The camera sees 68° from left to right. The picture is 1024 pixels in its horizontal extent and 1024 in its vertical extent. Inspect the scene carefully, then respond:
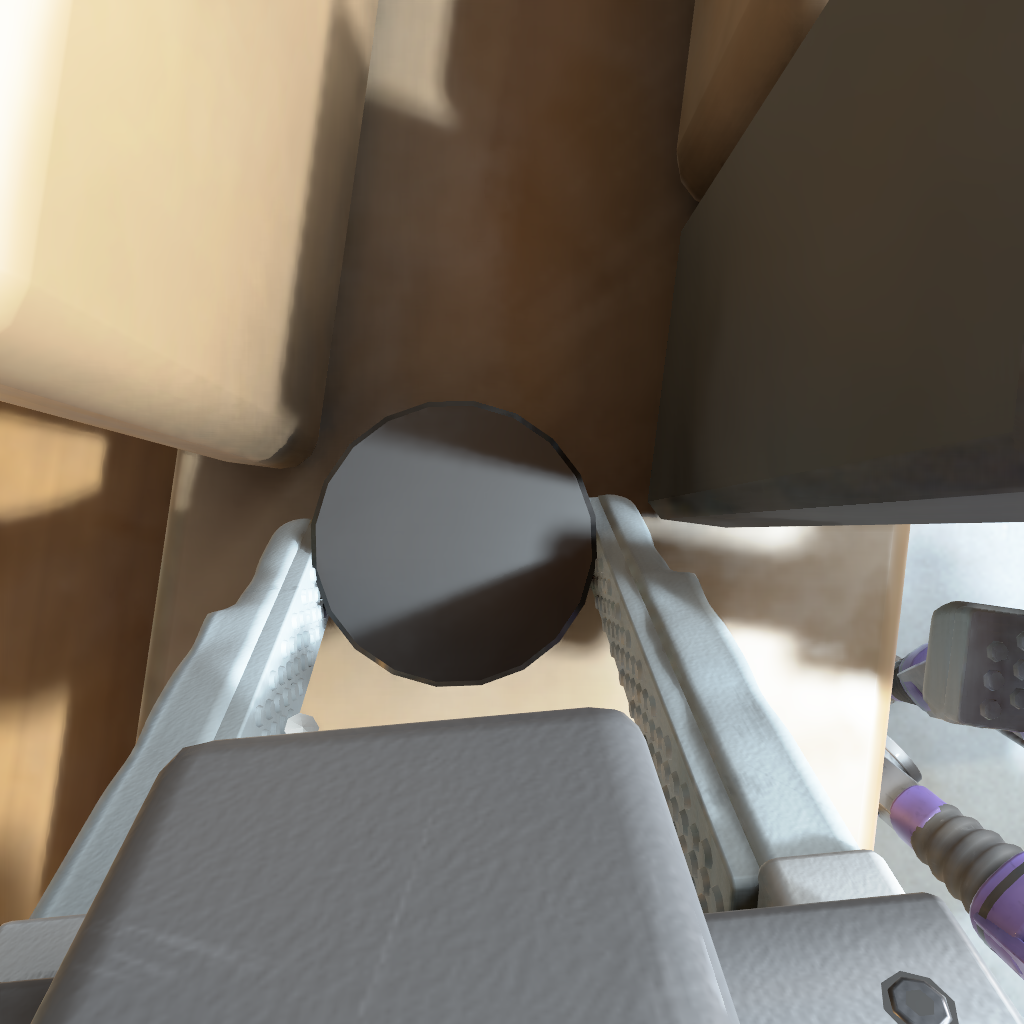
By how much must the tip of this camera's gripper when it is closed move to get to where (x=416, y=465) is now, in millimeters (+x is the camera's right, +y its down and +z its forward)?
(-7, -16, -22)

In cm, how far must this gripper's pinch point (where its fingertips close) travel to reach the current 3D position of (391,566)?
2.5

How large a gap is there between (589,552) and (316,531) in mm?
53

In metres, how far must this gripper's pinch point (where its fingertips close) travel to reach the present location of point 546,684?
0.053

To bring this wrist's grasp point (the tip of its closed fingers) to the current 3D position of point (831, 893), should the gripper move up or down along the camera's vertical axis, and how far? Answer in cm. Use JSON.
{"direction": "down", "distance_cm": 2.9}

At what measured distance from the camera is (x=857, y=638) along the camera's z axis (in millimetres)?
201

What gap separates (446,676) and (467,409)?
52 millimetres

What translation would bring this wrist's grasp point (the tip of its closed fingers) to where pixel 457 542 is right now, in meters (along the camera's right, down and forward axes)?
(0.001, -0.001, -0.022)

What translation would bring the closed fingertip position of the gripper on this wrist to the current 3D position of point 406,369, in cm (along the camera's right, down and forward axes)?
(-1.6, -4.4, 3.1)

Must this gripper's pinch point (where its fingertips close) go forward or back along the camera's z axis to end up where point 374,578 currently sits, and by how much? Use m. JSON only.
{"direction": "back", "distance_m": 0.023}

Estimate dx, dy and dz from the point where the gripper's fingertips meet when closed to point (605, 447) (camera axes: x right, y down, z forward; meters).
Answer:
(0.036, -0.024, 0.032)

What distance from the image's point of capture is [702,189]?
7.37 inches

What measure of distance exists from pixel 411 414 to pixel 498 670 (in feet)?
0.171

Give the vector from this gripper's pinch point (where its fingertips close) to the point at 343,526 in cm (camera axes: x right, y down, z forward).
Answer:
(-2.1, -0.4, -2.2)

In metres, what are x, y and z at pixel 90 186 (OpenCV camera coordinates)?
(-0.044, -0.034, 0.078)

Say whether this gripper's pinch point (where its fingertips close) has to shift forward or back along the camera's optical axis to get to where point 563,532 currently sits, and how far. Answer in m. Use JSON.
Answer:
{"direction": "back", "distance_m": 0.021}

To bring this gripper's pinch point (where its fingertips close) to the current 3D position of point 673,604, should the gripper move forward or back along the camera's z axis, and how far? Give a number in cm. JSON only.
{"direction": "back", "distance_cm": 4.7}

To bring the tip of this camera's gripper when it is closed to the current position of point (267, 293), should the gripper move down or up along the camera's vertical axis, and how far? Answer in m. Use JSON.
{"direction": "up", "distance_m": 0.046}

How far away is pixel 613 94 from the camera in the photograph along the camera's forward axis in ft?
0.665

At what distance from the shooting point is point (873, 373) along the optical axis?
3.27 inches
